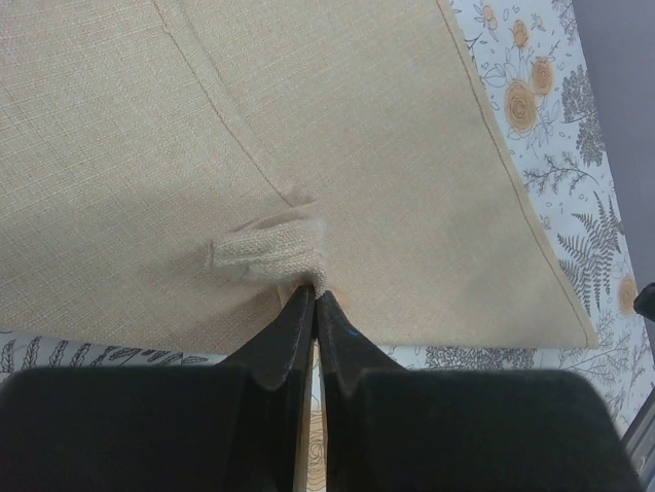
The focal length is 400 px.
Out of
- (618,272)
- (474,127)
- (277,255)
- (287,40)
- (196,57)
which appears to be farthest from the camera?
(618,272)

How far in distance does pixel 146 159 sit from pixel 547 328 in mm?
319

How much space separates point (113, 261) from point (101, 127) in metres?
0.054

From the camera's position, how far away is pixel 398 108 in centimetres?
24.2

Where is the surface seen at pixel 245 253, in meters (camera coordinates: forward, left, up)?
(0.157, 0.032, -0.003)

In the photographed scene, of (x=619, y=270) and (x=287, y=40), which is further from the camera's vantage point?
(x=619, y=270)

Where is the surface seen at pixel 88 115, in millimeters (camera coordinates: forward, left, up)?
(156, 94, 51)

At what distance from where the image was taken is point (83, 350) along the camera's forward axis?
0.513 feet

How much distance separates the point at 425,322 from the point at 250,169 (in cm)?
14.3

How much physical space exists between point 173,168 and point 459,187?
0.597 feet

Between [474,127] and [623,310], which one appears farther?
[623,310]

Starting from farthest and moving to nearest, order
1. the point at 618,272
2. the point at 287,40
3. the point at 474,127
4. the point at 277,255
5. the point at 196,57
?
the point at 618,272, the point at 474,127, the point at 287,40, the point at 196,57, the point at 277,255

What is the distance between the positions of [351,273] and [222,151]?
93 mm

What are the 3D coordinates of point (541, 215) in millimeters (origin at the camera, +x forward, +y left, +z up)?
(325, -171, 24)

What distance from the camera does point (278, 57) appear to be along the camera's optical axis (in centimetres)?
19.9

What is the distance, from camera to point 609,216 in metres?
0.385

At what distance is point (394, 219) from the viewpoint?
0.785ft

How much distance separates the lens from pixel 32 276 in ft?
0.483

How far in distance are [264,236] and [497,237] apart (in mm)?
198

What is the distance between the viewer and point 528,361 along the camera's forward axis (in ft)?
1.039

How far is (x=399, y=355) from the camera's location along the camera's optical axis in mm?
245

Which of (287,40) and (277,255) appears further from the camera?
(287,40)

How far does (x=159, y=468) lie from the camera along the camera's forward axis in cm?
2.8
